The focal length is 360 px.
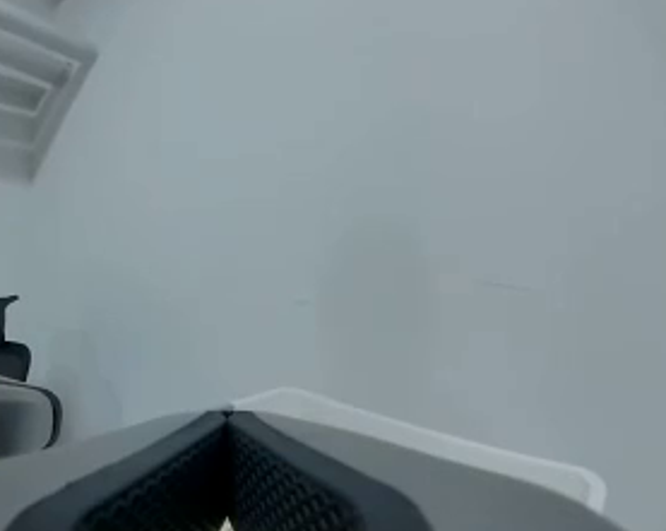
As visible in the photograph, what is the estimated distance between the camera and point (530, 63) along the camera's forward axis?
28.00 inches

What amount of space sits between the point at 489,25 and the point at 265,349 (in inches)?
36.98

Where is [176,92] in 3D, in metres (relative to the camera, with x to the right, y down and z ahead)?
(-0.461, -0.535, 0.967)

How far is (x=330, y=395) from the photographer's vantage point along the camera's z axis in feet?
2.874

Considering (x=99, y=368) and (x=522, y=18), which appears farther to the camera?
(x=99, y=368)

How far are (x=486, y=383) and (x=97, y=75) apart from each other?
5.161 feet

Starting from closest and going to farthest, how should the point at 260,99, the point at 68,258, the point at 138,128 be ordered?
the point at 260,99 < the point at 138,128 < the point at 68,258

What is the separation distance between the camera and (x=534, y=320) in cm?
74.7

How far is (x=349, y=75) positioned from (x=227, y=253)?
554 mm

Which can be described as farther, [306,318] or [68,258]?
[68,258]

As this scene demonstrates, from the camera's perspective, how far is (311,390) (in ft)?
2.926

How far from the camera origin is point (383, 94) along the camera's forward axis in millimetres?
806

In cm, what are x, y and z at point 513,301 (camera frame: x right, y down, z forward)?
(37.4, 7.7, 75.7)

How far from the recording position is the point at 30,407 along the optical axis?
89 mm

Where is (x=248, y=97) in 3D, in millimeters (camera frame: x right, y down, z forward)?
(-212, -455, 901)

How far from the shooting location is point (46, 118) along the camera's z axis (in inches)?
46.54

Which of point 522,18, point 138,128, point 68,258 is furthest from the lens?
point 68,258

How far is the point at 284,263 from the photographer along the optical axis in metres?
0.899

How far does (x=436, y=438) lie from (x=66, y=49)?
1.584 metres

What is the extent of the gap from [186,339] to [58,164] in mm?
932

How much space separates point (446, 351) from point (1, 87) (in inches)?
75.69

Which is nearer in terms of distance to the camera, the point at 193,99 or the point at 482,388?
the point at 482,388

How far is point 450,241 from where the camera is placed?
0.787 metres
